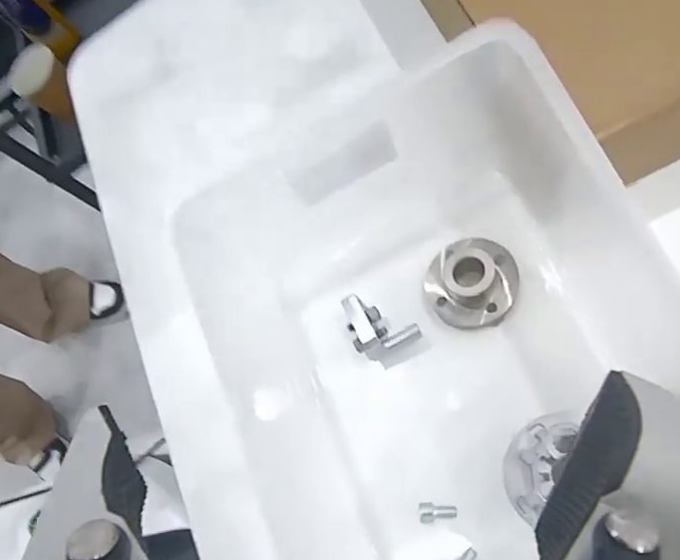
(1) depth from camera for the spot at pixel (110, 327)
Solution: 109.5 cm.
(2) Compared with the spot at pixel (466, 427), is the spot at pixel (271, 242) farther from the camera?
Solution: Yes.
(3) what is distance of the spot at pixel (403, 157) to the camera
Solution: 28.1 cm.
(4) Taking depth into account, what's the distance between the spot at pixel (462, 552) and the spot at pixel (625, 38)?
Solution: 34.0 cm.
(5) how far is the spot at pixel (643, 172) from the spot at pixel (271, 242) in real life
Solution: 22.6 cm.
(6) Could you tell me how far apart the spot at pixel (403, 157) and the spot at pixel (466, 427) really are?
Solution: 16.0 cm.
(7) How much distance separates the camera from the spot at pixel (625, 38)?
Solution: 31.4 cm.
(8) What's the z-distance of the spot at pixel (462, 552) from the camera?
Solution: 24.7 cm.
